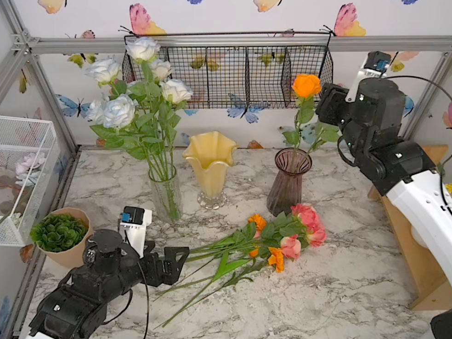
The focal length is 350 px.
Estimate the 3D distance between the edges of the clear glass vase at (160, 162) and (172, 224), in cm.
20.5
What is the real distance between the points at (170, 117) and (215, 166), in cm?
16.8
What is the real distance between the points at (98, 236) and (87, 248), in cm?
3.4
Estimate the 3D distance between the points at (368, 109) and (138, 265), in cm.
44.7
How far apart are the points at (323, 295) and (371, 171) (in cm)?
49.1
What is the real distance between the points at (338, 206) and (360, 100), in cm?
61.1
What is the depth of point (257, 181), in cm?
114.5
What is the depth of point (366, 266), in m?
0.954
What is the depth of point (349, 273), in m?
0.943
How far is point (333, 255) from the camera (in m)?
0.973
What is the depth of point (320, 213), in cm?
106.5
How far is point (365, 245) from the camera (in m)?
0.988
